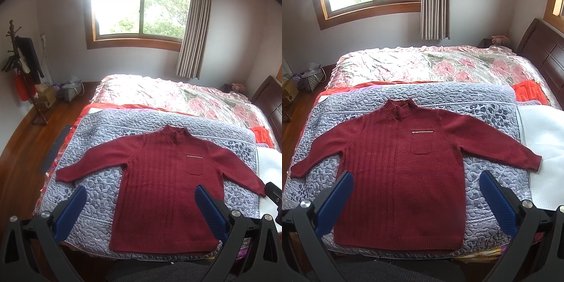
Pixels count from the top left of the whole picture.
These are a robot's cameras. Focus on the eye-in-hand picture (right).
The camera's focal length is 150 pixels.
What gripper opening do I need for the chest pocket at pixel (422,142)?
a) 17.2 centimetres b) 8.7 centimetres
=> b)
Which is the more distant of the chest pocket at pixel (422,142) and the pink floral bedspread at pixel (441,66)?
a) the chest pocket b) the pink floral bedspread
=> b)
